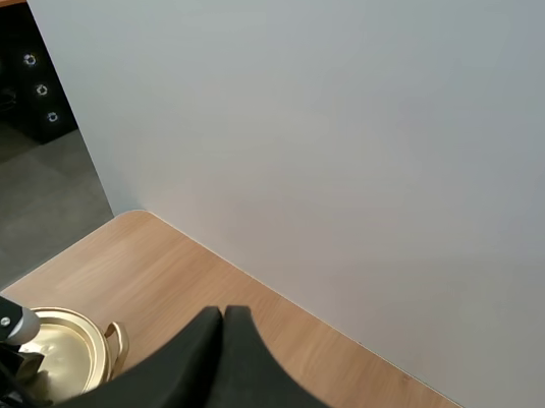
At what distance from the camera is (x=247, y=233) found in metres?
0.576

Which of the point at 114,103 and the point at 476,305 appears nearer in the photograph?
the point at 476,305

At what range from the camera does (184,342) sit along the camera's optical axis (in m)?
0.088

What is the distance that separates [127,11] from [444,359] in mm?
557

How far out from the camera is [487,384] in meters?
0.440

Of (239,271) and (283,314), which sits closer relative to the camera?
(283,314)

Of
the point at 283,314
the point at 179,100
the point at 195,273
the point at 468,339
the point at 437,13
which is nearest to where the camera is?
the point at 437,13

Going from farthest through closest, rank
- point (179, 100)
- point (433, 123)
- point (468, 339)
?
1. point (179, 100)
2. point (468, 339)
3. point (433, 123)

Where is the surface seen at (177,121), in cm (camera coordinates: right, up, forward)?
(-12.7, 11.0, 52.8)

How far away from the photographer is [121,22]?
484mm

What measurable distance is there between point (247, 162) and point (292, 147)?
3.18 inches

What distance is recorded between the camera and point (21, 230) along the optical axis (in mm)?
1737

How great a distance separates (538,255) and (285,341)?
341 mm

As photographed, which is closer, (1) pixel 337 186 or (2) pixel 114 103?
(1) pixel 337 186

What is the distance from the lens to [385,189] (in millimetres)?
381

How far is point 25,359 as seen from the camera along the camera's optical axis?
36.9 centimetres

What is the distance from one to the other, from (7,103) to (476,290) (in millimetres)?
2749

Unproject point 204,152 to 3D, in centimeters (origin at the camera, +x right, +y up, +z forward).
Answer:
(-9.2, 6.9, 53.1)

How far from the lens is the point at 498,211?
1.063ft

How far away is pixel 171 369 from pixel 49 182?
2.231 meters

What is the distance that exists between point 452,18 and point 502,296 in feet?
0.822

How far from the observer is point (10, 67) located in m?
2.098

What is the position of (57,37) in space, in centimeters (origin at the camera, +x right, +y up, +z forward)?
(-32.4, 25.2, 59.4)
